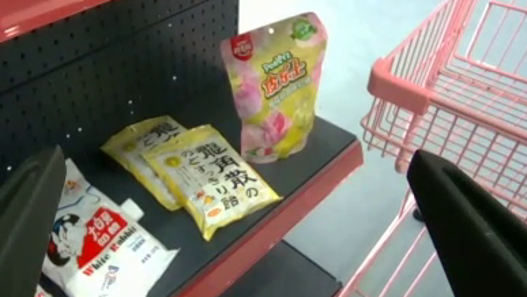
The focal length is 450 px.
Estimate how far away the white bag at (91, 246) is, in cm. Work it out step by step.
Physical size ≈ 11.6 cm
Endpoints: (59, 285), (122, 211)
Size in pixels = √((122 − 59)² + (285 − 211)²) = 97 px
Depth = focal length × physical size ÷ size in pixels = 450 × 11.6 ÷ 97 = 53.8 cm
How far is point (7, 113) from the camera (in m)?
0.592
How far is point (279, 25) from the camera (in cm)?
61.6
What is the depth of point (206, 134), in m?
0.710
